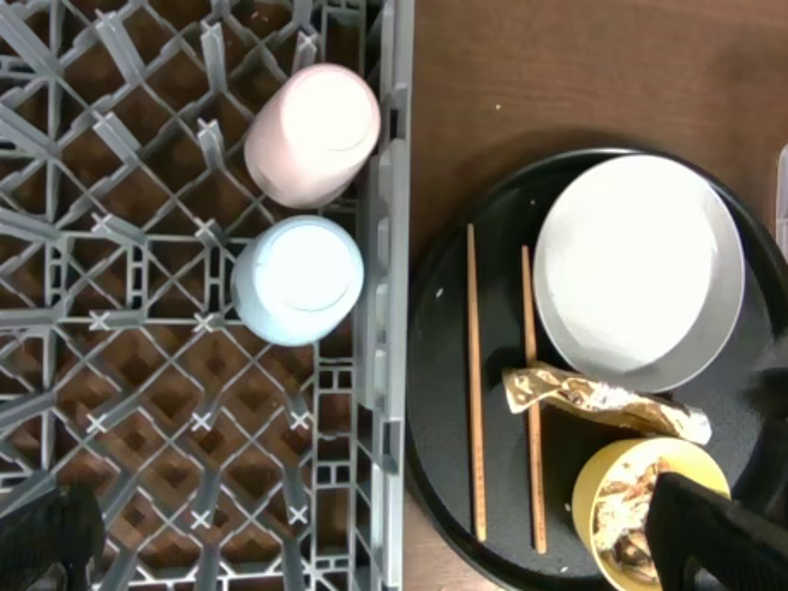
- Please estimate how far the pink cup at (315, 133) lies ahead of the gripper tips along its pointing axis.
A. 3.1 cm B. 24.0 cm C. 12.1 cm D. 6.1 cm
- B.
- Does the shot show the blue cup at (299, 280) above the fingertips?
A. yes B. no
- A.
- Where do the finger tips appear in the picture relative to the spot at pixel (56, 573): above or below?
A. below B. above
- B.
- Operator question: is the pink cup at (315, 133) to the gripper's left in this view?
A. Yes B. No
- A.
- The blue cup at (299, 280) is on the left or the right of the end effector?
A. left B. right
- A.
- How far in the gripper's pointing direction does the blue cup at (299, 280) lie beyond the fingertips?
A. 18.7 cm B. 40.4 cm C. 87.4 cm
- A.
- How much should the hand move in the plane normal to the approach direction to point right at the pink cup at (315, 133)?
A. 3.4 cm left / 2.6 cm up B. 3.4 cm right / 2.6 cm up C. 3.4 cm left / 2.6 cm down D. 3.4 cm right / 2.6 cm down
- A.
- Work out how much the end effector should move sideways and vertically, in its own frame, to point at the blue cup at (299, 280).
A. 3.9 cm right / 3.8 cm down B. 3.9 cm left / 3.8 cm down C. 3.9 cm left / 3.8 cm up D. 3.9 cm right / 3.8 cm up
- B.
